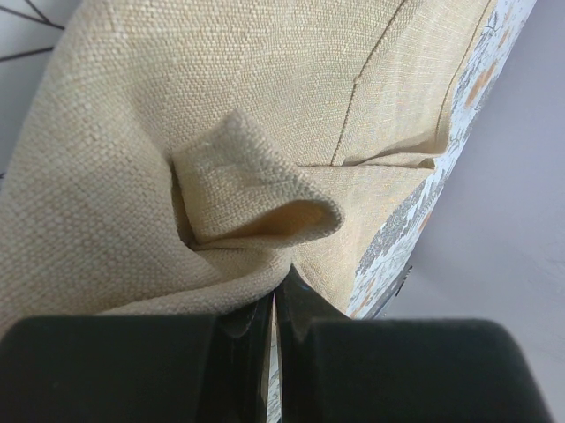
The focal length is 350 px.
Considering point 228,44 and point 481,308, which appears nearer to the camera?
point 228,44

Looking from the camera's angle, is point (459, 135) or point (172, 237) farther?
point (459, 135)

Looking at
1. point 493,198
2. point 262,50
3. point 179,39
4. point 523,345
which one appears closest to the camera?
point 179,39

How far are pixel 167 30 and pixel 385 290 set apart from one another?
1.895 ft

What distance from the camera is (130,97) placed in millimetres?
70

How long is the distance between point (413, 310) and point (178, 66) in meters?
0.76

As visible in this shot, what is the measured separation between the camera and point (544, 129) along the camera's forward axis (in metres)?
0.45

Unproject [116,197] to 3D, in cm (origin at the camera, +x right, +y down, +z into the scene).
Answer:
(-3.3, -0.3, 7.1)

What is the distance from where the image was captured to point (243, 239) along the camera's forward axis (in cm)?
10.3

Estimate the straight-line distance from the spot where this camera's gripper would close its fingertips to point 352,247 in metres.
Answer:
0.10

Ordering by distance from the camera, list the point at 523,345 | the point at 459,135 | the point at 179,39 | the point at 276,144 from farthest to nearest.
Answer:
the point at 523,345, the point at 459,135, the point at 276,144, the point at 179,39

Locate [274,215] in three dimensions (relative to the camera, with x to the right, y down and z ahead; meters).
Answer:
(0.000, 0.000, 0.099)

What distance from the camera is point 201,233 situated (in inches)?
3.84

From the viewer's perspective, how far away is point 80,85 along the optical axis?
0.06m

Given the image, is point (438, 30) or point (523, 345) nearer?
point (438, 30)

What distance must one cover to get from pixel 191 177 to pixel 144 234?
0.02 m

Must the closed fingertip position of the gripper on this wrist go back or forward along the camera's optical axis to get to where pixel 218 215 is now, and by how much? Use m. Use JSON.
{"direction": "back", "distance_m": 0.056}

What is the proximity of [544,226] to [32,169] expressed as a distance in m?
0.61

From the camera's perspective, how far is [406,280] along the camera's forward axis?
2.304ft

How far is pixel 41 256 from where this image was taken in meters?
0.07

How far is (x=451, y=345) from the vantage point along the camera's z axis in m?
0.03

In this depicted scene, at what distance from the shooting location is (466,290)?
2.025ft

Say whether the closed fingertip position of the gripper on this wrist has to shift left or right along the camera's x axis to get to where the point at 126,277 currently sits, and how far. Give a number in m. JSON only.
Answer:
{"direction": "left", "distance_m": 0.033}

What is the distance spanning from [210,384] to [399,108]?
200mm

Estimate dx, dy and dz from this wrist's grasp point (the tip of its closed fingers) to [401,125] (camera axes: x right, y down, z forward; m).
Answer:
(0.080, -0.074, 0.067)

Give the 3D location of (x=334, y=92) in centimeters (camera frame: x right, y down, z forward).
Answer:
(2.3, -4.8, 13.5)
